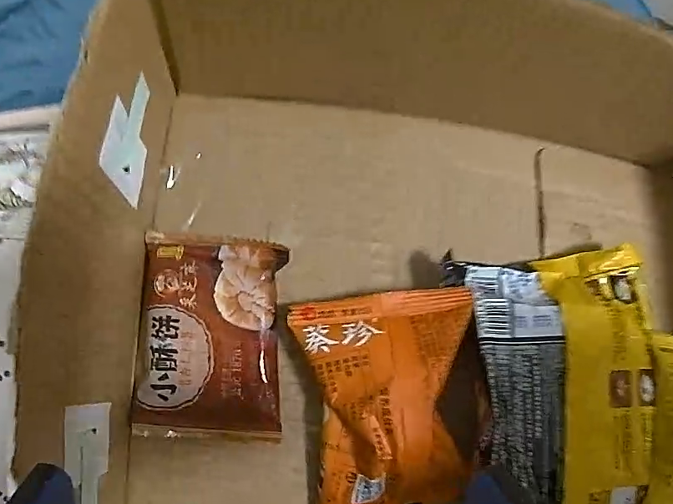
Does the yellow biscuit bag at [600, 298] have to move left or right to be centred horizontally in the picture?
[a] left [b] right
[a]
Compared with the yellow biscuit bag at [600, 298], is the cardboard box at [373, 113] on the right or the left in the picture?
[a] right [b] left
[b]
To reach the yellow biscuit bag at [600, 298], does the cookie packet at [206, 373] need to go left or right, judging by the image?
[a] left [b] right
[b]
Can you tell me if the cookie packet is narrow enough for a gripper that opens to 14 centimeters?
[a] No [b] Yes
[b]
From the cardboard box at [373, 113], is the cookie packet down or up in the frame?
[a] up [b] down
[b]
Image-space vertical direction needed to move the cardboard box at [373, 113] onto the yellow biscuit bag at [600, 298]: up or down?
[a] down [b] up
[a]
